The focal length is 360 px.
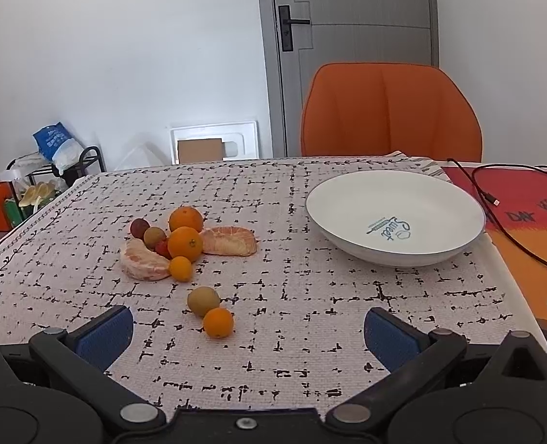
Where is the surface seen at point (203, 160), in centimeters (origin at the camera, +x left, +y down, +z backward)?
(36.6, -32.4, -186.3)

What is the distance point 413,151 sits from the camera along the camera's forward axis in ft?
2.893

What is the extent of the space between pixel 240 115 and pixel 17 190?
4.890 feet

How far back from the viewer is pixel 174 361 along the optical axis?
258 mm

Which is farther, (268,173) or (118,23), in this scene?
(118,23)

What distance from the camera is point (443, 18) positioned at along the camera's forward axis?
1408mm

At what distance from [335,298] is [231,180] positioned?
0.310 metres

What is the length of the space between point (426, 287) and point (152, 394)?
0.254m

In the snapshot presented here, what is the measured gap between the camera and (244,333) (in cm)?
28.4

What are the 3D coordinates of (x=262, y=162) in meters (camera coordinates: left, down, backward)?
(0.020, -0.107, -0.643)

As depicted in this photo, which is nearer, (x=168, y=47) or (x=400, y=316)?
(x=400, y=316)

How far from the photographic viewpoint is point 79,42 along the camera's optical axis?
1631mm

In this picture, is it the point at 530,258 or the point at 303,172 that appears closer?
the point at 530,258

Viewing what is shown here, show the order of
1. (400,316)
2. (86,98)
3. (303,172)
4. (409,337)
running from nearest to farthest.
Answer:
(409,337) → (400,316) → (303,172) → (86,98)

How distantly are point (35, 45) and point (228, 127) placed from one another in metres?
1.319

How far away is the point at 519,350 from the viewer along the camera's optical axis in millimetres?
72

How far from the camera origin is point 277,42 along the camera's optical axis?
1614 mm

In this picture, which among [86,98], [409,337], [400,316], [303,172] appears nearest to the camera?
[409,337]

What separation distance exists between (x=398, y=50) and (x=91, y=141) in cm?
177.2

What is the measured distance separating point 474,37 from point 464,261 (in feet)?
4.269

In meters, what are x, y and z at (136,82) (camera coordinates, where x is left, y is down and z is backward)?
(0.723, -0.758, -1.747)

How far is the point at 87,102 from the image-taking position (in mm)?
1801

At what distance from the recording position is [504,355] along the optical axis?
70mm
